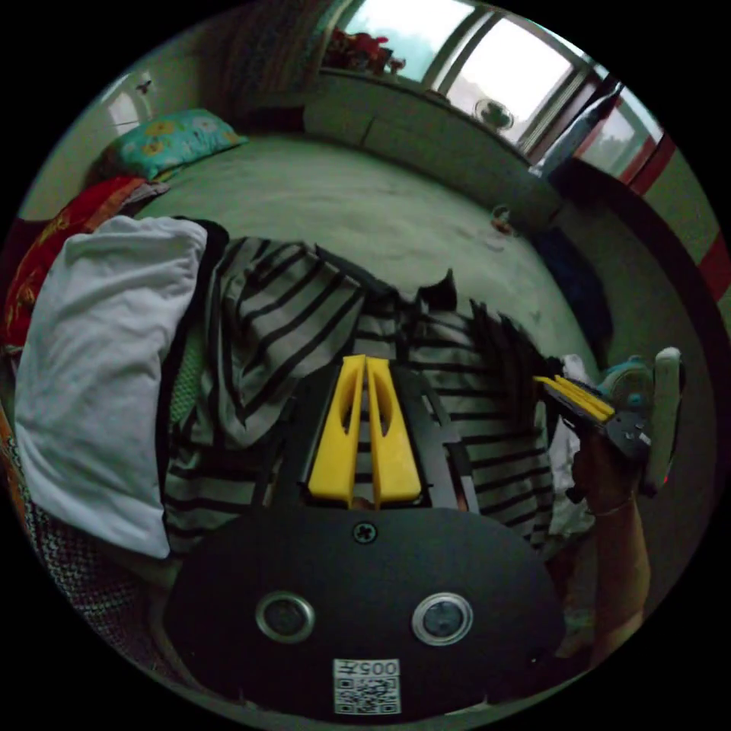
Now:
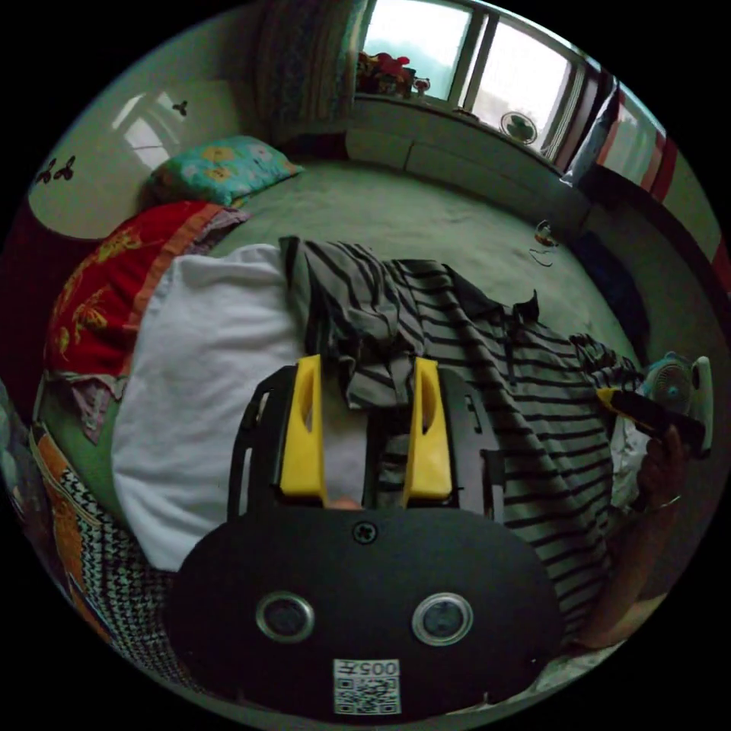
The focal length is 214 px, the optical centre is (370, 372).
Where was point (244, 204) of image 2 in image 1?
[171, 176]
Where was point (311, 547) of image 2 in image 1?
on the gripper
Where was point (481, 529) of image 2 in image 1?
on the gripper
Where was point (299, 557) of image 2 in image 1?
on the gripper
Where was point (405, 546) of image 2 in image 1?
on the gripper
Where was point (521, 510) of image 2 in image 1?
hidden
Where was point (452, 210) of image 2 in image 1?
[394, 184]
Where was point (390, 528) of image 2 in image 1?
on the gripper
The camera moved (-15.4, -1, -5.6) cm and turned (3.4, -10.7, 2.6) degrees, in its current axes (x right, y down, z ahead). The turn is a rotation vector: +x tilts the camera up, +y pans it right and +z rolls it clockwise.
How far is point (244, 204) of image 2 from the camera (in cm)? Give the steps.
Same point in image 1: (171, 176)
Lens distortion: too large to triangulate
Depth ≈ 48.6 cm
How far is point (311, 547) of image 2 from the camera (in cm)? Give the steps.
Same point in image 1: it moves with the camera, so can't triangulate
Depth ≈ 4.2 cm
